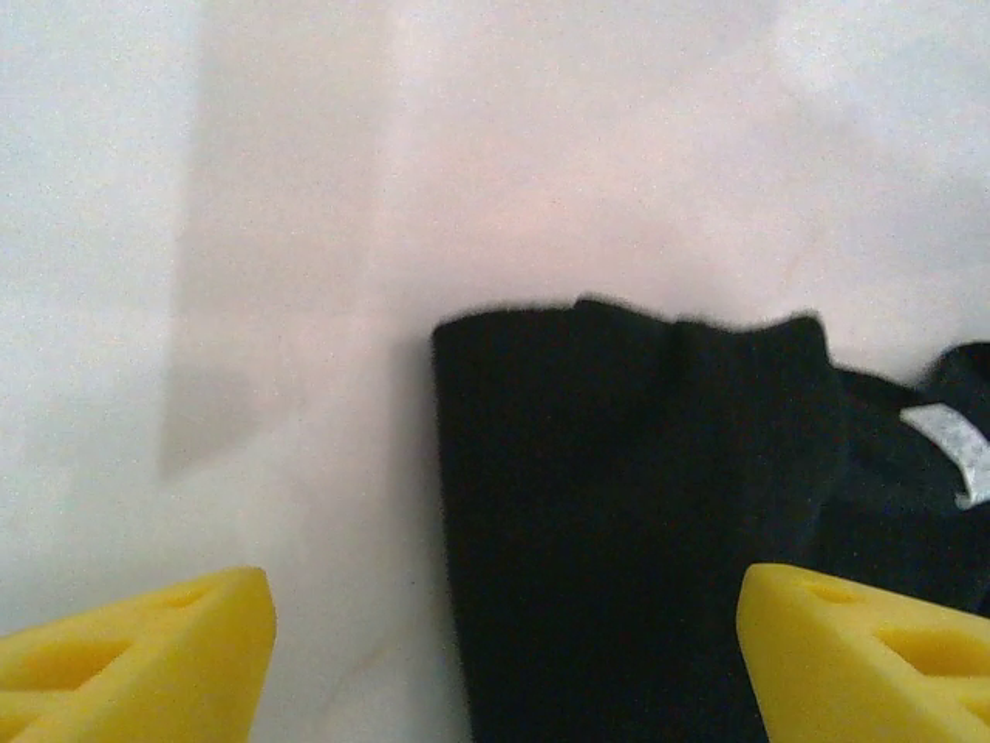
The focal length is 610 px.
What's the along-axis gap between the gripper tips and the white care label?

74mm.

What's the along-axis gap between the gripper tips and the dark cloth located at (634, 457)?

32mm.

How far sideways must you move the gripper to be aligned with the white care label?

Right by 121mm.

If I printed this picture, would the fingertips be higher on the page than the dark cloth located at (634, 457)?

No.

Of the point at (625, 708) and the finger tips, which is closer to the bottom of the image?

The point at (625, 708).

